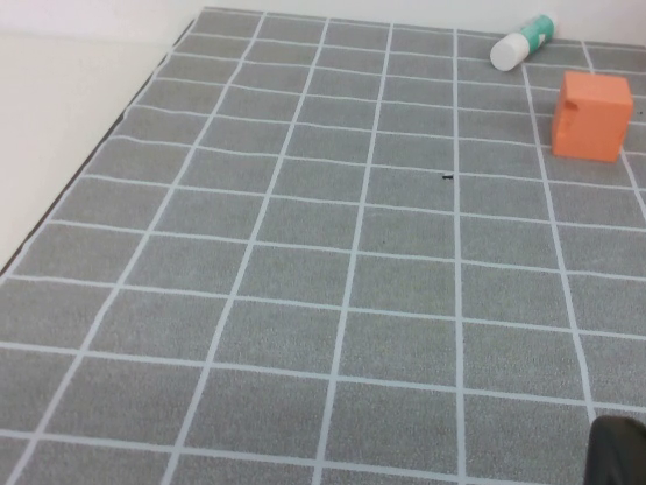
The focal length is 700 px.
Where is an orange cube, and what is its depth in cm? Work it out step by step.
Pixel: (596, 104)
Endpoints: (587, 159), (597, 74)
Apparent size = sqrt((597 - 587)**2 + (159 - 74)**2) = 86 px
Physical size ~ 4.9 cm
Depth = focal length * physical size / apparent size = 700 * 4.9 / 86 = 39.9 cm
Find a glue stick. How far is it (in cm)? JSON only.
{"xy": [513, 49], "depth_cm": 49.9}
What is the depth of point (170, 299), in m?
0.309
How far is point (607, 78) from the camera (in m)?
0.411
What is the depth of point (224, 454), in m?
0.248
